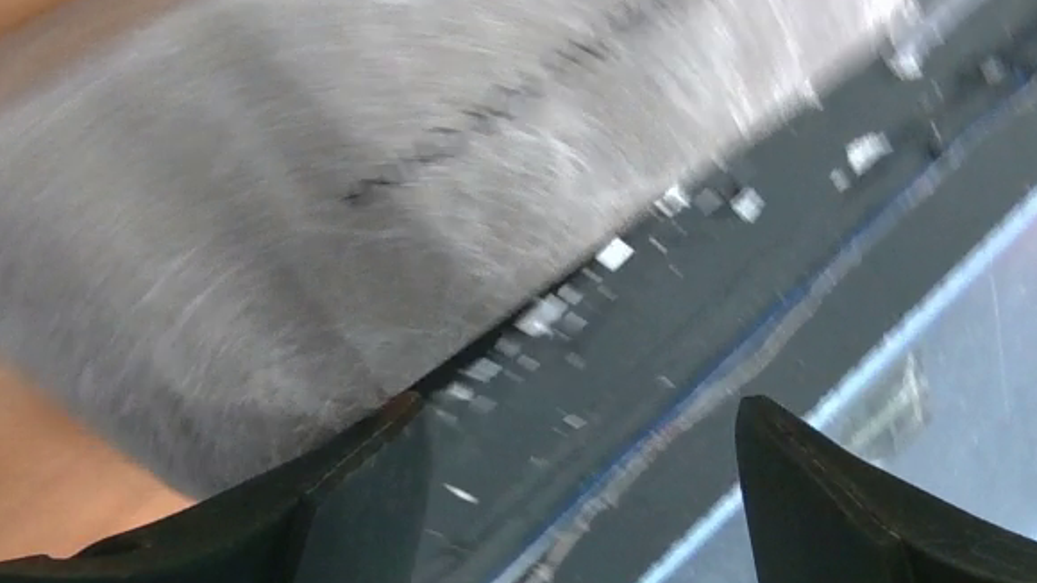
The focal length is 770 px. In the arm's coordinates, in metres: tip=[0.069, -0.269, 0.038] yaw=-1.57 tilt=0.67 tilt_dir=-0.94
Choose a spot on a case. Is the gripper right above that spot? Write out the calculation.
Case: pixel (349, 177)
Spot straight below the gripper: (496, 325)
Gap right in the image: about -0.038 m
Gap up in the image: about 0.052 m
Image right, in the arm's axes = (cos(yaw), sin(yaw)) = (cos(-1.57), sin(-1.57)) = (0.001, -1.000)
Image up, in the arm's axes = (-sin(yaw), cos(yaw)) = (1.000, 0.001)
Move = gap right * image right + gap up * image up = -0.038 * (0.001, -1.000) + 0.052 * (1.000, 0.001) = (0.052, 0.038) m
Target = tip + move = (0.069, -0.269) + (0.052, 0.038) = (0.121, -0.231) m
Length of the move = sqrt(0.052^2 + 0.038^2) = 0.064 m
Lined up (within 0.02 m)? 0.064 >= 0.02, so no
